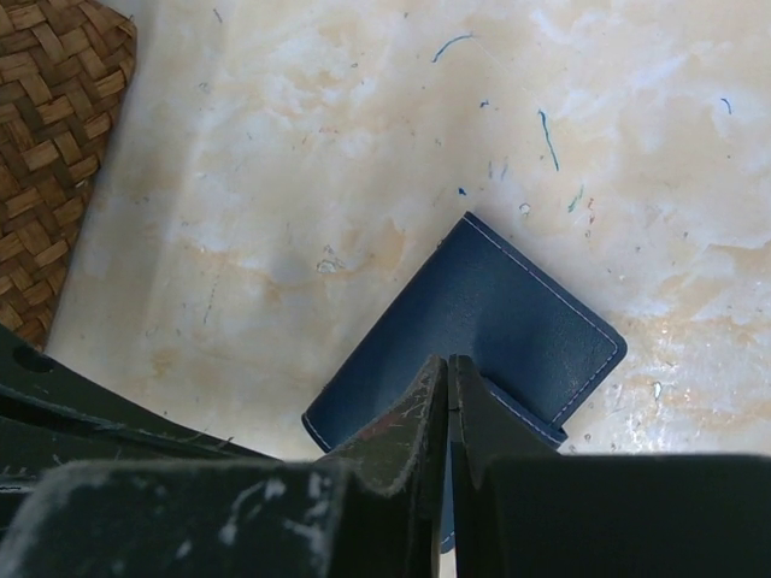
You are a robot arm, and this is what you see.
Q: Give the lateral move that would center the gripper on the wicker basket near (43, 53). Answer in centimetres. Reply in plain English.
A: The lateral move that lines the hand up with the wicker basket near (43, 53) is 15.0 centimetres left.
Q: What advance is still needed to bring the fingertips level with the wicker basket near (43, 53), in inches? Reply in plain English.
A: Along where the gripper points, the separation between its tips and the wicker basket near (43, 53) is 4.3 inches.
